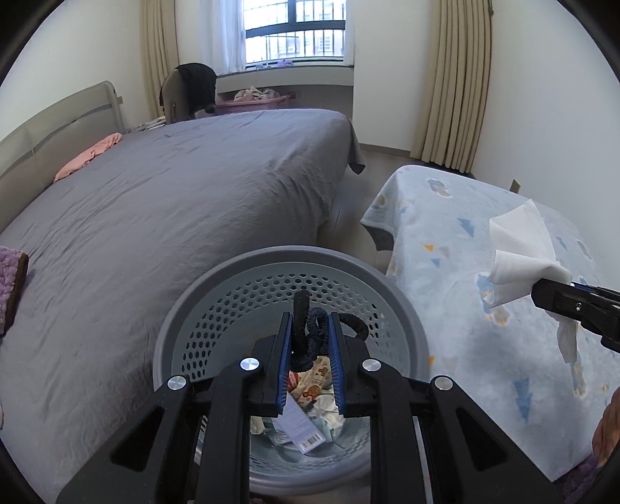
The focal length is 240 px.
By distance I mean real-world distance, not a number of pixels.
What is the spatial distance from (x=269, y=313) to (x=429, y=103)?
1.86 m

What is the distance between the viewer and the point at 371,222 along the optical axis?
2.097 ft

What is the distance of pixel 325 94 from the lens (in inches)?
79.64

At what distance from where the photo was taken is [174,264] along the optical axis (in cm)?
27.5

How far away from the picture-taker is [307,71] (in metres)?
1.64

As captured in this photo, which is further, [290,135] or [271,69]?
[271,69]

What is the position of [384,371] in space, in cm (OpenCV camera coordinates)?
(2.6, 3.9, 7.4)

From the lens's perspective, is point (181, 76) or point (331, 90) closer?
point (181, 76)

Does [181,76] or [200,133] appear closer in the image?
[200,133]

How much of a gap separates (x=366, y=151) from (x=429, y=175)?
1.58 metres

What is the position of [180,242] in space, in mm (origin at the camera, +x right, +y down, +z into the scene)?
(-183, -23, 298)

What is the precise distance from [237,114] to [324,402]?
4.255ft

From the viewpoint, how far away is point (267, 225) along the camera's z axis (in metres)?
0.42

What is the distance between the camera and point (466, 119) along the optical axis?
128.4 cm

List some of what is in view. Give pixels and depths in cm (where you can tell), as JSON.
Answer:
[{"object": "grey sheet", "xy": [174, 193], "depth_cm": 39.4}, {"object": "dark hair tie", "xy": [307, 329]}, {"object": "pink cloth", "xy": [89, 155]}, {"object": "grey perforated waste basket", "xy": [216, 287], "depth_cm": 27.0}, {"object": "chair", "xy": [173, 98], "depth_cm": 127.1}, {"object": "tissue", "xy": [519, 255]}]

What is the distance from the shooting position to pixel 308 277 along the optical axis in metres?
0.31

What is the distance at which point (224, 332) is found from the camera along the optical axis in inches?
11.87

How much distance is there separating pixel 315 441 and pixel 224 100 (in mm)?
2766
